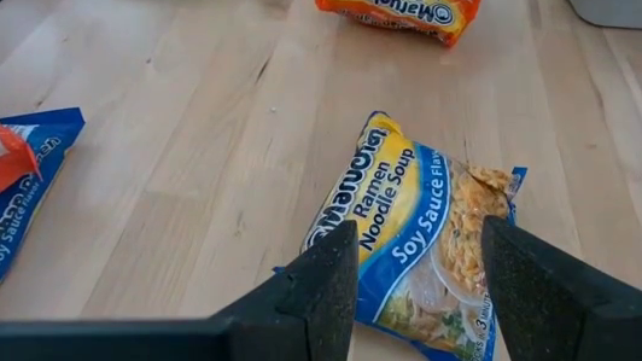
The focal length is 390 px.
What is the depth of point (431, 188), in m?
0.225
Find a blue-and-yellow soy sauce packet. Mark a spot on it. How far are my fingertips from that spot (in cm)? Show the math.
Where the fingertips would meet: at (418, 241), depth ≈ 10.9 cm
Blue-and-yellow soy sauce packet: at (418, 242), depth ≈ 20.9 cm
Ahead = object depth - fingertip depth = 20.9 - 10.9 = 10.0 cm
Right of the fingertips ≈ 1.0 cm
Down from the fingertips ≈ 1.8 cm
Distance = sqrt(ahead^2 + right^2 + down^2) = sqrt(10.0^2 + 1.0^2 + 1.8^2) = 10.2 cm
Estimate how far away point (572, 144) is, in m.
0.306
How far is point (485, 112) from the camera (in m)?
0.314
